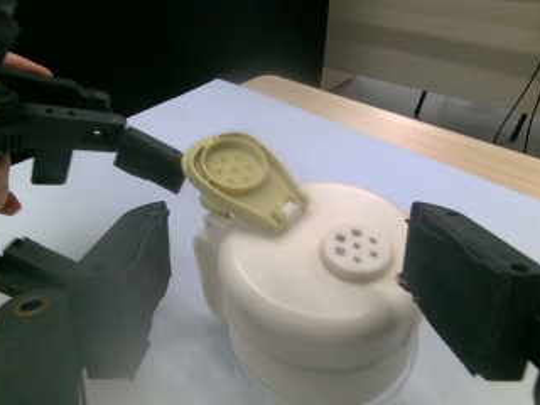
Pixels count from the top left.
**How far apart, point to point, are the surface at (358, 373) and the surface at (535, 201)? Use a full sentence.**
Going straight from the surface at (358, 373) to the surface at (535, 201) covers 0.278 m.

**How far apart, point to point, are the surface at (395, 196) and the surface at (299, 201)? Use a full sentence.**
Going straight from the surface at (395, 196) to the surface at (299, 201) covers 0.210 m.

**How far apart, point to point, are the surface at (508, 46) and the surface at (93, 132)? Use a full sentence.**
Going straight from the surface at (508, 46) to the surface at (93, 132) covers 1.392 m.

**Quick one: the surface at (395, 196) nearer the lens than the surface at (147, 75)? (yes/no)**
yes

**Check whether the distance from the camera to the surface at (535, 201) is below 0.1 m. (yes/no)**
no

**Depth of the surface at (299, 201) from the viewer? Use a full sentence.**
The distance from the camera to the surface at (299, 201) comes out to 0.145 m.

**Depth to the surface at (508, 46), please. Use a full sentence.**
The camera is separated from the surface at (508, 46) by 1.192 m.

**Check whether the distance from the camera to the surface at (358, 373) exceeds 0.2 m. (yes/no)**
no

